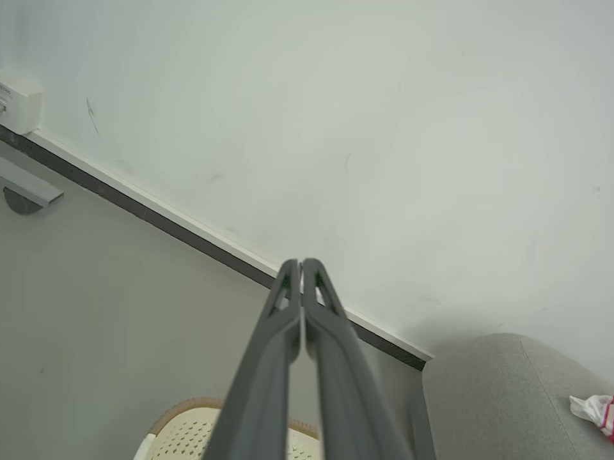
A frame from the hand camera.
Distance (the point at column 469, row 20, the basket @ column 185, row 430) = 693 millimetres.
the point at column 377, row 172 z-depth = 608 millimetres.
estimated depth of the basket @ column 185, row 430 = 362 millimetres.
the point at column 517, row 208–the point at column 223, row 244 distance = 618 millimetres.
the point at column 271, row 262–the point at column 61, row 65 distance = 572 millimetres.
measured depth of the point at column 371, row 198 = 636 millimetres.
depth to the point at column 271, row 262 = 749 millimetres.
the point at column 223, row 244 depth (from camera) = 727 millimetres.
